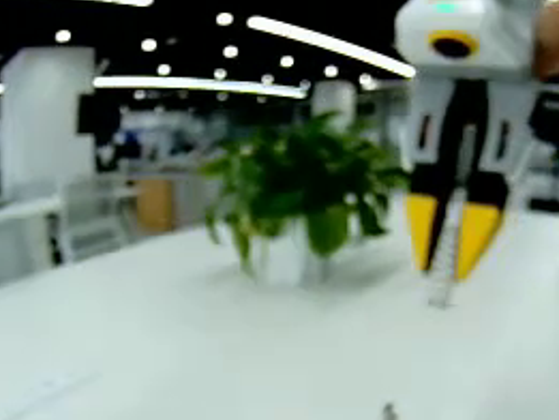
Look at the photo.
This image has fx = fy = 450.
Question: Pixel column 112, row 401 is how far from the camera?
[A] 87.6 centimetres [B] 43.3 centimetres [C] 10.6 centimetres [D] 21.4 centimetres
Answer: B

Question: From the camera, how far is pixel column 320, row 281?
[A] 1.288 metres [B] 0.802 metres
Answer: B

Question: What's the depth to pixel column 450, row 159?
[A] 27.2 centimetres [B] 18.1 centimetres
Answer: A

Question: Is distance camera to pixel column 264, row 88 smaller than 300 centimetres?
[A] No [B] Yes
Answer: A

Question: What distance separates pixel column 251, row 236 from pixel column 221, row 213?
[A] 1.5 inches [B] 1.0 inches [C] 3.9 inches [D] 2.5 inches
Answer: C

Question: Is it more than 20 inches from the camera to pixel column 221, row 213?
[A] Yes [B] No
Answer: A

